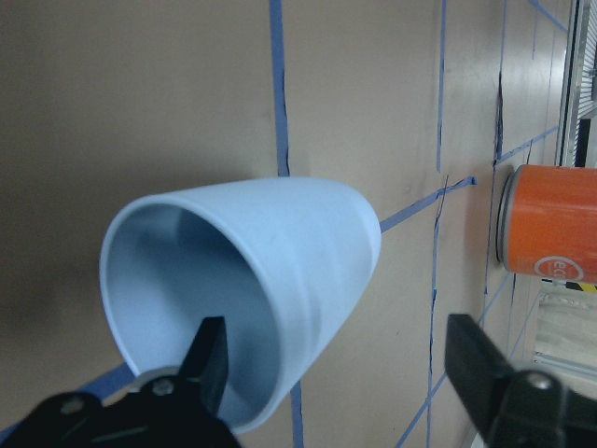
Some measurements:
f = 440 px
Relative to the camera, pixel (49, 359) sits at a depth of 14.6 centimetres.
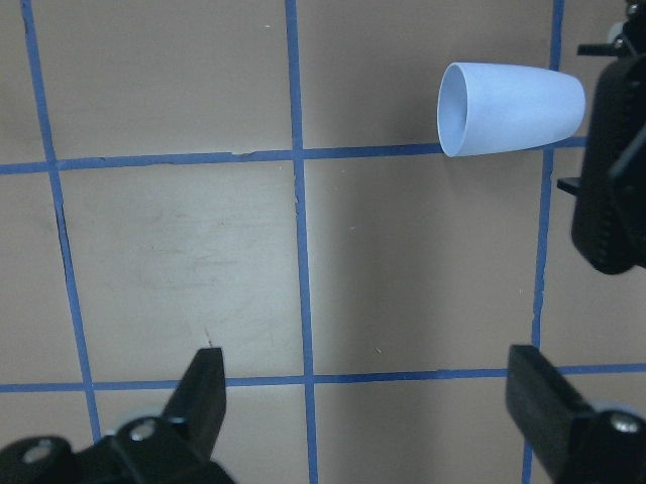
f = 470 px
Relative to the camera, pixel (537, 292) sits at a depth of 48.2 centimetres.
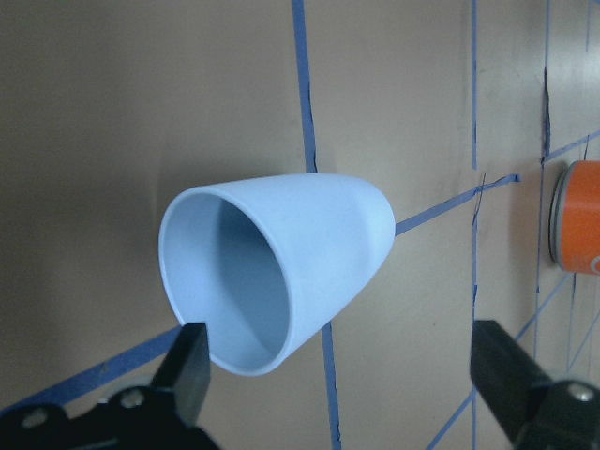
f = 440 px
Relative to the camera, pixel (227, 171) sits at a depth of 22.3 centimetres.
